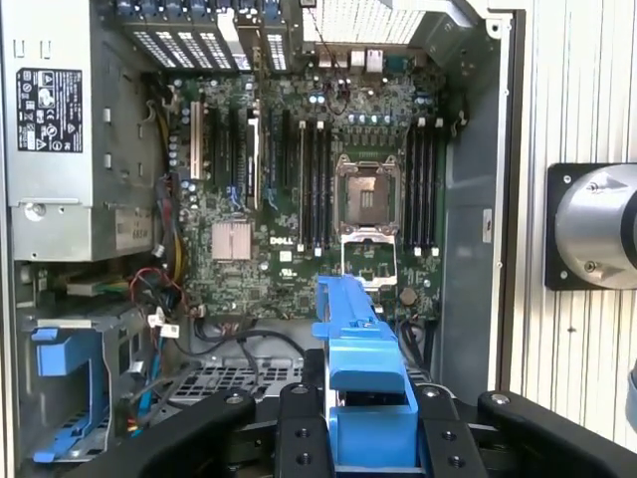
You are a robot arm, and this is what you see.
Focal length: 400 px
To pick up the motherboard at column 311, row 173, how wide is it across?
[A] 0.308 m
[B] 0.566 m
A
